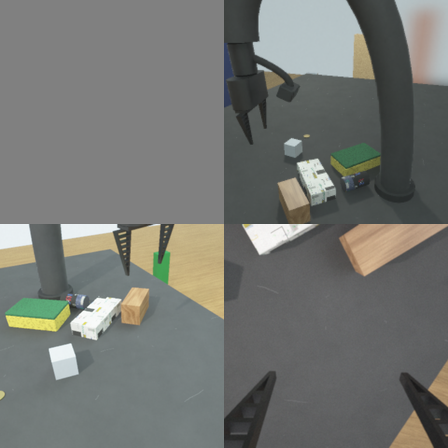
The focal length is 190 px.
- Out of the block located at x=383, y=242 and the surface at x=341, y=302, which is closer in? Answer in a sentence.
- That's the block located at x=383, y=242.
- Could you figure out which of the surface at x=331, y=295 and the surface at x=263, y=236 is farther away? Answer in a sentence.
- The surface at x=331, y=295 is more distant.
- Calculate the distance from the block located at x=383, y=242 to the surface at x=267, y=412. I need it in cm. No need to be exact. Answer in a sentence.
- They're about 28cm apart.
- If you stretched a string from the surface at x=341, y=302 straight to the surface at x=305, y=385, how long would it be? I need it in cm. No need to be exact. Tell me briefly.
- Somewhere around 13cm.
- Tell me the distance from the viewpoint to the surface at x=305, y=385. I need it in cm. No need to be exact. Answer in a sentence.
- I'd estimate 27cm.
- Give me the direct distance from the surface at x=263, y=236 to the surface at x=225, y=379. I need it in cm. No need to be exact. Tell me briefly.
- Around 20cm.
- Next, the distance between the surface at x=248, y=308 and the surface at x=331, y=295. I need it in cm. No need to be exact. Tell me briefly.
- Roughly 10cm.
